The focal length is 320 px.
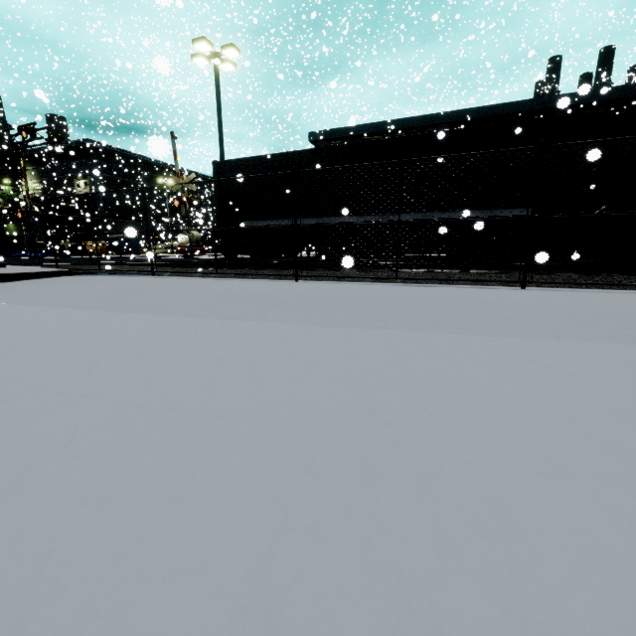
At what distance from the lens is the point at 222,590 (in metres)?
0.48

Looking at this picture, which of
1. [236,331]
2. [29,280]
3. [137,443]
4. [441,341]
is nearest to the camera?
[137,443]

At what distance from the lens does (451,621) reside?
44cm

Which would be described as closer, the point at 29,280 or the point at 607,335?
the point at 607,335

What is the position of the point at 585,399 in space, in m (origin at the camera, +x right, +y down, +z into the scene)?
(0.90, 0.27, 1.06)

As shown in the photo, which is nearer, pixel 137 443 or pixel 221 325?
pixel 137 443

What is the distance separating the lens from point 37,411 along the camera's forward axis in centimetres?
102

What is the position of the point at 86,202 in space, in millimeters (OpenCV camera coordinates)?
(-31946, -16007, 43969)

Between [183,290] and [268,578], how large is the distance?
537 cm

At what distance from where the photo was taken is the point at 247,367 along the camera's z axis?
1391mm

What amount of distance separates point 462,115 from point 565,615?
1172 inches

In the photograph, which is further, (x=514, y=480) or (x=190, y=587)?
(x=514, y=480)

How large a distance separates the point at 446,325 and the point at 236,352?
256 cm

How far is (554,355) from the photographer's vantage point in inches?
59.3

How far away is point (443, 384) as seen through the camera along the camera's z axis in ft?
3.98

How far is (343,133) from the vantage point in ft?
88.4

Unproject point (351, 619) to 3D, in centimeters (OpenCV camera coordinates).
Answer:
(5, 41, 44)

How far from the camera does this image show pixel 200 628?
1.41 ft

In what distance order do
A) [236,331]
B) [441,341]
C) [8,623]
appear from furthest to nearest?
[236,331], [441,341], [8,623]

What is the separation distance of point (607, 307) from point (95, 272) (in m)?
12.1

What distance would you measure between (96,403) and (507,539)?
119cm

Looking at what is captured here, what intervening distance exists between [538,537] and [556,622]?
0.46 feet

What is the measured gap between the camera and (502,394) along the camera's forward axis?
112 centimetres
